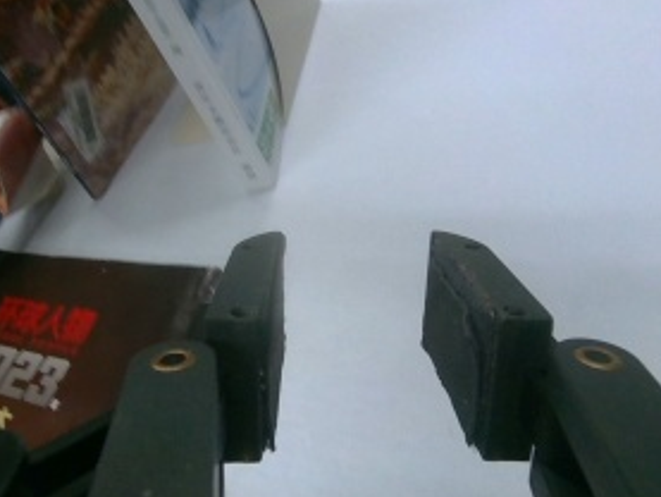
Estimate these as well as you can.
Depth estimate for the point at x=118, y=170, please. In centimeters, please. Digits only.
32.4

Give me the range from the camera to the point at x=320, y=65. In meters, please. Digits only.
0.327

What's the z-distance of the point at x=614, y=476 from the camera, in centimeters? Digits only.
5.3

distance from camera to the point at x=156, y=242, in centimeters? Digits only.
28.0

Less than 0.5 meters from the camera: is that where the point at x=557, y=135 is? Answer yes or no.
yes

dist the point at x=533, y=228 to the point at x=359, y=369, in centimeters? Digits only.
8.9

